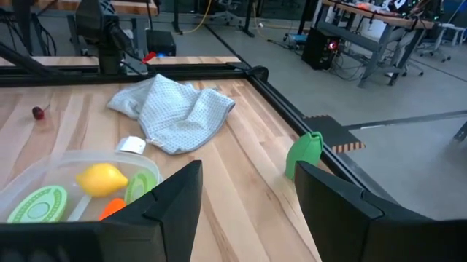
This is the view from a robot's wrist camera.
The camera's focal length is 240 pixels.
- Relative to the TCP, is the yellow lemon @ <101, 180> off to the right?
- no
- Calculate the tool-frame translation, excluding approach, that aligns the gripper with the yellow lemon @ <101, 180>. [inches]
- left 7.1 inches / down 4.4 inches
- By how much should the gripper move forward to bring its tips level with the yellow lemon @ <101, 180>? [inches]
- around 6.5 inches
